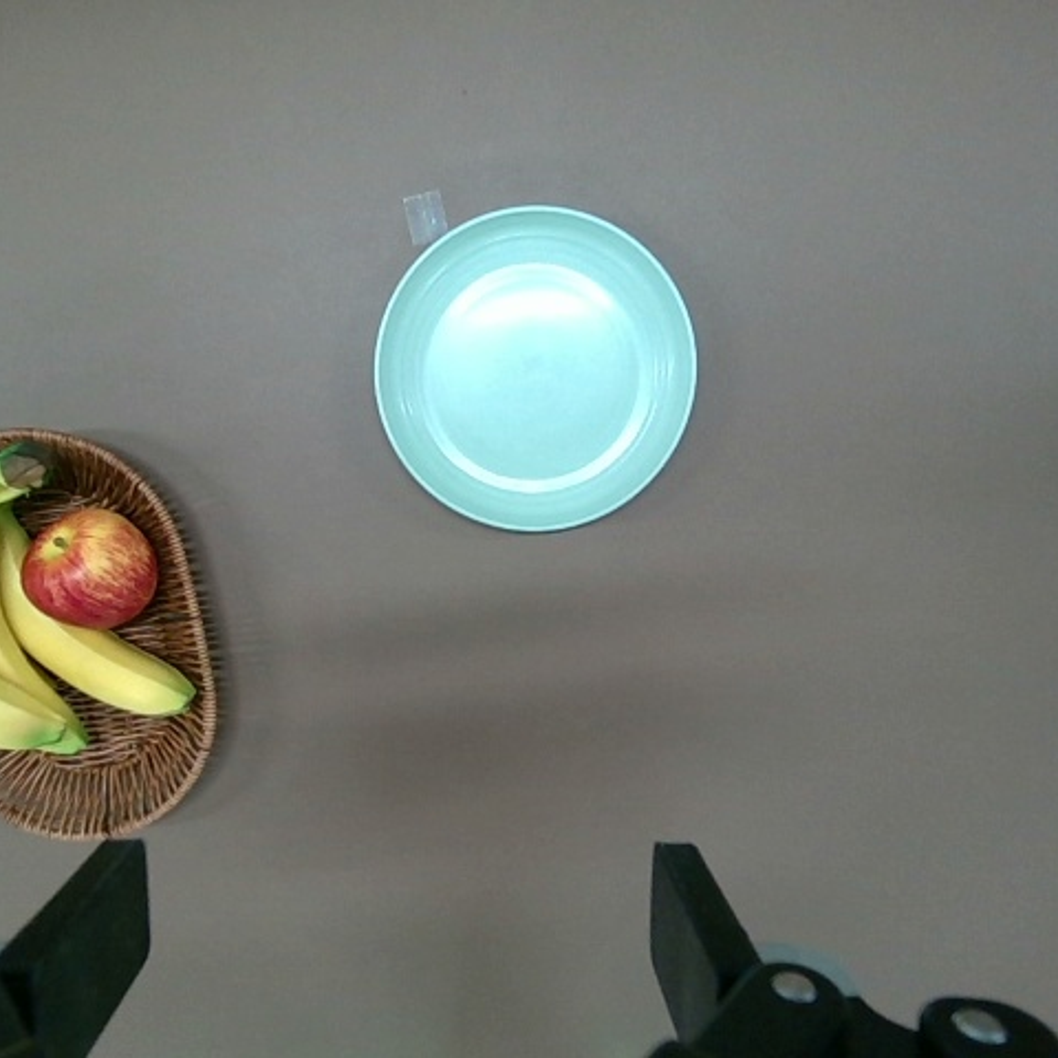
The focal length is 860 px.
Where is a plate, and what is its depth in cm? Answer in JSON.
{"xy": [536, 369], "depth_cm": 54.6}
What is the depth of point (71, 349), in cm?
56.0
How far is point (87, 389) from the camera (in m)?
0.563
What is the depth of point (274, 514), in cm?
57.1
